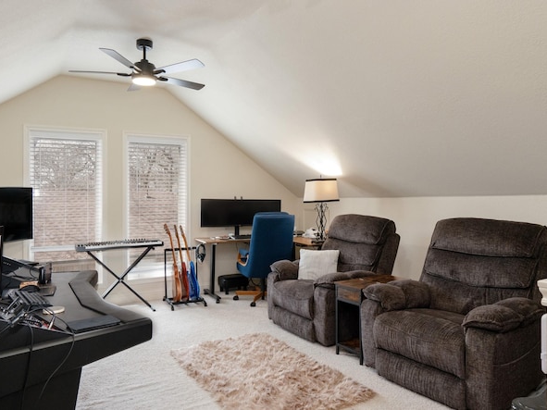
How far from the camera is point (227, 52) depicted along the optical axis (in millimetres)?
3807

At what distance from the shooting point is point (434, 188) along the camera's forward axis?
13.3 feet

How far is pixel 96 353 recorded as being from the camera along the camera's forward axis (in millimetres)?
1613

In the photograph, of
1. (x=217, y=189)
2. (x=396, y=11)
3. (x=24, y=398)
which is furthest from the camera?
(x=217, y=189)

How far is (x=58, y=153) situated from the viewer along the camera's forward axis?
4.83 m

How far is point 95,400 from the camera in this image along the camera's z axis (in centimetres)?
264

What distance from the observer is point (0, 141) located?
4439 millimetres

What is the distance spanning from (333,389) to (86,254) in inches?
138

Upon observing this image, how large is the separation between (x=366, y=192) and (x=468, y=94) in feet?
7.42

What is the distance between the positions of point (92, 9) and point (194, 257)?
132 inches

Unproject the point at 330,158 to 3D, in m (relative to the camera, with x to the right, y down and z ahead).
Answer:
(0.64, -0.52, 4.61)

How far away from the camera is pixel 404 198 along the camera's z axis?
4.54 metres

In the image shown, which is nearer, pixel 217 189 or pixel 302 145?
pixel 302 145

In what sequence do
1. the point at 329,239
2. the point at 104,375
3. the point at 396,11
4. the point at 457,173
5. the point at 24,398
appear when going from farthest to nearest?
the point at 329,239 → the point at 457,173 → the point at 104,375 → the point at 396,11 → the point at 24,398

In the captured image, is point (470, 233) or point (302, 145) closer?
point (470, 233)

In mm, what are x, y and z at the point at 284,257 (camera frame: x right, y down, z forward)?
(133, 636, 4936)

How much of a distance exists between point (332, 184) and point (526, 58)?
2598 millimetres

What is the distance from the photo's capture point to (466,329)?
2507mm

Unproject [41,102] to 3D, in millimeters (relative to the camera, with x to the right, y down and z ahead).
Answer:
(-2654, -1173, 4639)

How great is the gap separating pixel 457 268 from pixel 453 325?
0.72 metres

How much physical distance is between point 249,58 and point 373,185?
1989 mm

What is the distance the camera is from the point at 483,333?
7.97ft
